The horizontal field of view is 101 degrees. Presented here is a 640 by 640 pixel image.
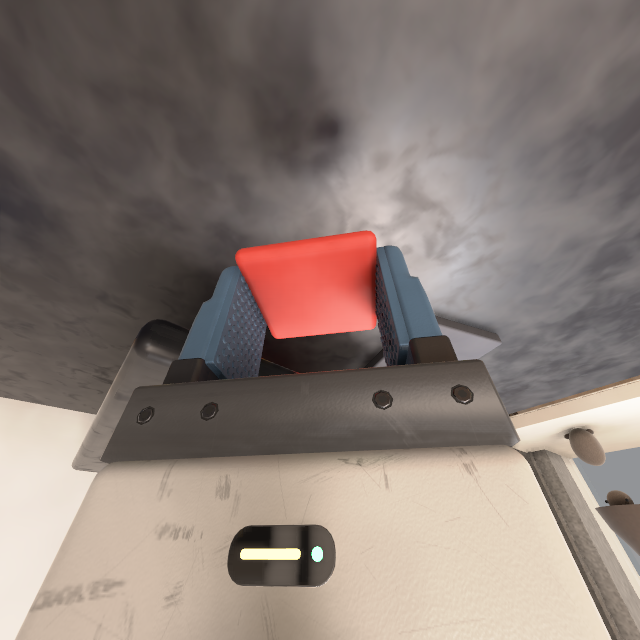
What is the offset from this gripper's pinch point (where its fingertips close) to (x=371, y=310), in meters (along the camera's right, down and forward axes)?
(0.029, 0.011, 0.002)

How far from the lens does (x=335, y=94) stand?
0.156 meters

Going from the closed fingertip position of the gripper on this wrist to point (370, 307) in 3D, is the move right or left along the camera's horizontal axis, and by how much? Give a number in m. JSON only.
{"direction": "right", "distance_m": 0.028}

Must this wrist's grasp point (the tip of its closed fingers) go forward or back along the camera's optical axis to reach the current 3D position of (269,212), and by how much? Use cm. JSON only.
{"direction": "forward", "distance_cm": 8.0}

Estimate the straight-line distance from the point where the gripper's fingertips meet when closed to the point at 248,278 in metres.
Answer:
0.032

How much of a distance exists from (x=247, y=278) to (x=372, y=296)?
0.192 ft

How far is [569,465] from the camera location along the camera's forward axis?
3.845 ft

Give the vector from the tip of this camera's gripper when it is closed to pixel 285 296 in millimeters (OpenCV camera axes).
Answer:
(-14, 5, -6)

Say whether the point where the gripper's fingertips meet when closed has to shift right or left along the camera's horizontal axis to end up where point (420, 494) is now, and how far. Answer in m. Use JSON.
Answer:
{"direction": "right", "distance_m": 0.021}

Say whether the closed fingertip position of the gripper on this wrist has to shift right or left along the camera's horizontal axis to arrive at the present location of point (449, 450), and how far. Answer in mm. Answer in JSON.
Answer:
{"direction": "right", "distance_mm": 29}

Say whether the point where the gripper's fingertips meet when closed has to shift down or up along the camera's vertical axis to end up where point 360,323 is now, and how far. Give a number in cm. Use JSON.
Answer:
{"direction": "down", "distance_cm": 1.8}

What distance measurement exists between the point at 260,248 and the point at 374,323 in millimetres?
71

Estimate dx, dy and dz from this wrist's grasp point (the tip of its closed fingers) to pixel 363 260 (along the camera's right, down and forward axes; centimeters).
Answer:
(2.1, -0.8, -2.1)

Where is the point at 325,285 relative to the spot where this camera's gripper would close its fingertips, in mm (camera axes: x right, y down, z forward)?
(5, 1, -11)

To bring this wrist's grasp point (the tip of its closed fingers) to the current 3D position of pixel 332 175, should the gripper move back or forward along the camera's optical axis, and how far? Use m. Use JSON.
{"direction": "forward", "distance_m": 0.059}

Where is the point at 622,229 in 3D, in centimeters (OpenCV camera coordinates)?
(25.7, -7.7, 22.3)

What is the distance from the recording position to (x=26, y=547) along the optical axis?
434 mm

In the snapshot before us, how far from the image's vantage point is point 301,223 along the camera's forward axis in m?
0.218

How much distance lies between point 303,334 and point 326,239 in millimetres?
59

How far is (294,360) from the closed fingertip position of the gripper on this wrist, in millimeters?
263
